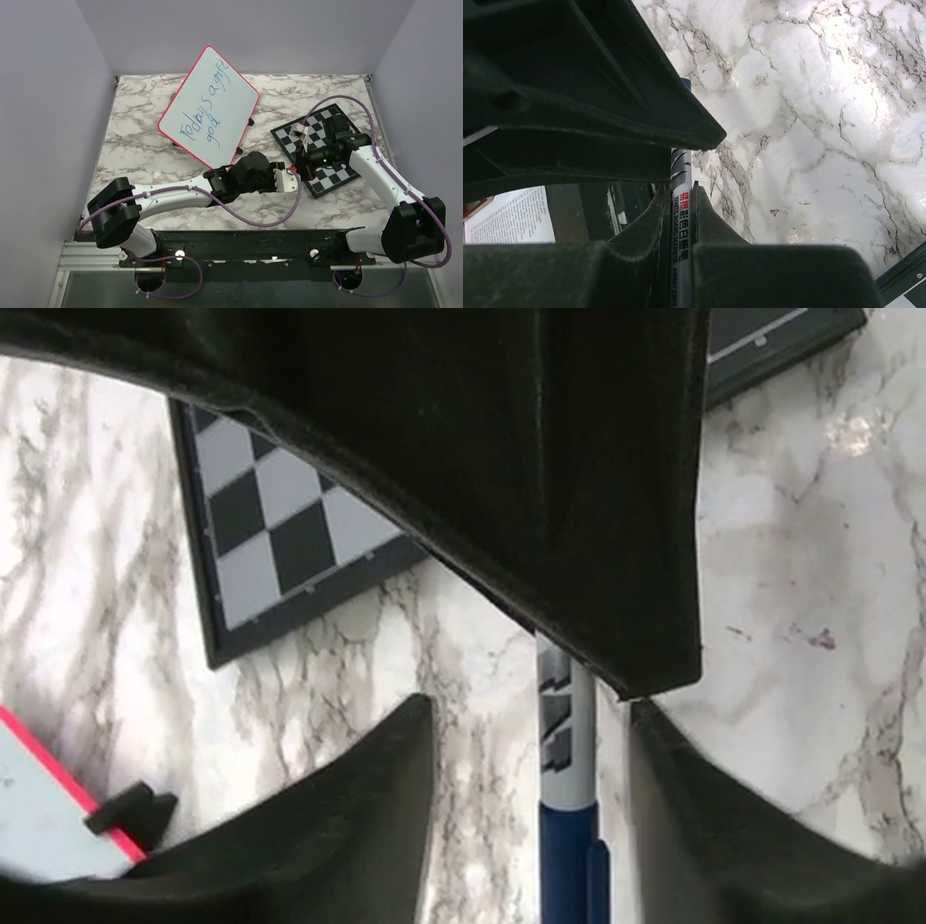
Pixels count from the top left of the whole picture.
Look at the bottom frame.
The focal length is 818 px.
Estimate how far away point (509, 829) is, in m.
0.320
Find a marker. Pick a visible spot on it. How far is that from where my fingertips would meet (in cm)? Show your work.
Where the fingertips would meet: pixel (533, 715), depth ≈ 14.9 cm
Marker: pixel (567, 875), depth ≈ 14.3 cm
Ahead = object depth − fingertip depth = 14.3 − 14.9 = -0.6 cm
Right of the fingertips ≈ 0.6 cm
Down from the fingertips ≈ 2.7 cm
Distance = √(ahead² + right² + down²) = √((-0.6)² + 0.6² + 2.7²) = 2.8 cm
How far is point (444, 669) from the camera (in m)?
0.346
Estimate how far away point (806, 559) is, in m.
0.282
